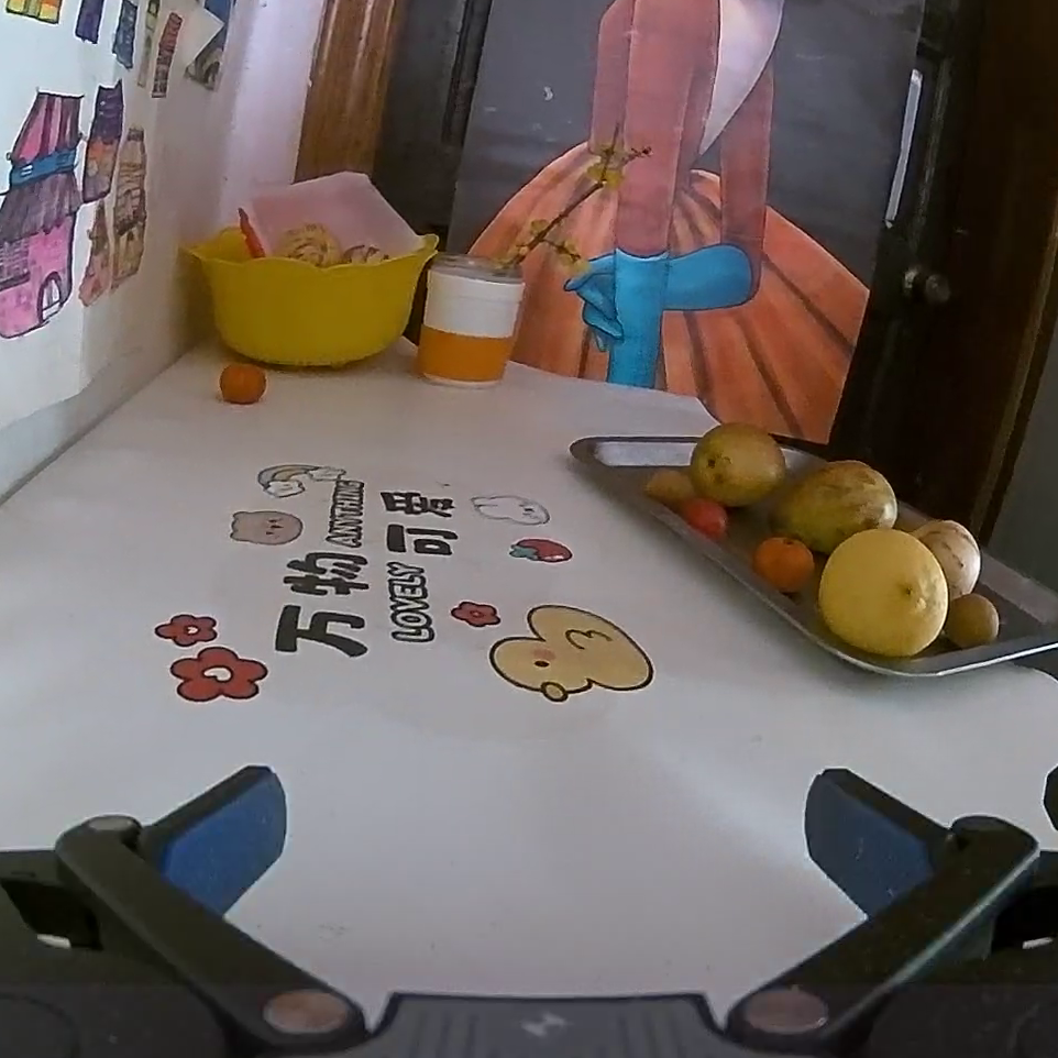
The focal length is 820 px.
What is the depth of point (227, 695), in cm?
23.0
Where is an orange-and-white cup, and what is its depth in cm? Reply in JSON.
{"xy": [469, 323], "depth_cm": 64.1}
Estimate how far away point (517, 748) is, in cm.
23.6
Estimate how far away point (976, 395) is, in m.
0.994
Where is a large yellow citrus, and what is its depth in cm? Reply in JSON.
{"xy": [883, 591], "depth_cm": 29.4}
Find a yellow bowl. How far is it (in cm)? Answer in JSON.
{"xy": [309, 299], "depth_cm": 56.9}
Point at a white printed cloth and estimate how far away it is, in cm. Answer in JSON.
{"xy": [364, 574], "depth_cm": 32.3}
